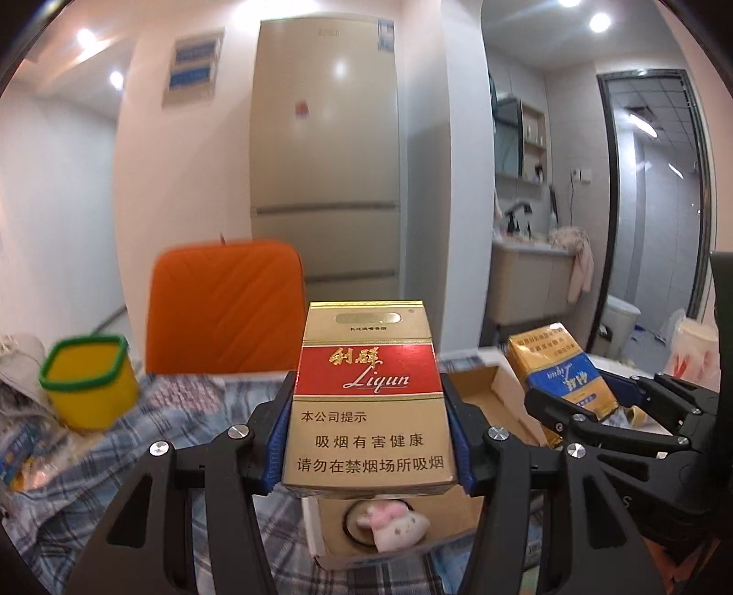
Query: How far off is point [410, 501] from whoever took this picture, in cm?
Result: 19.3 centimetres
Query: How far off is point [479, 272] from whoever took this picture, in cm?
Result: 121.6 centimetres
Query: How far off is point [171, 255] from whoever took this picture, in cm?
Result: 45.0 centimetres
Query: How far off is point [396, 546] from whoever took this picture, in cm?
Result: 13.4 centimetres
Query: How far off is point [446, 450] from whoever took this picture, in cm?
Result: 8.0 centimetres
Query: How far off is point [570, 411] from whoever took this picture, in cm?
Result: 11.6 centimetres
